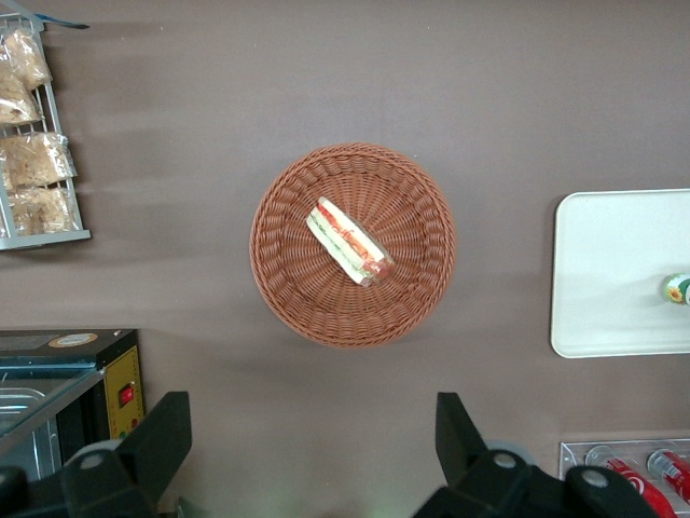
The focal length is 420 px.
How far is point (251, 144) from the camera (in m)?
0.597
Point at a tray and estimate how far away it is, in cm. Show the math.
Position in the image: (621, 240)
Opposite edges: (620, 191), (620, 354)
Size in the image = 354 − 191 = 163 px
Real size ≈ 25.4 cm
Depth = focal length × real size / size in the image = 420 × 25.4 / 163 = 65.4 cm
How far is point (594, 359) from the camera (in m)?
0.659
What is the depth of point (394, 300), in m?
0.614
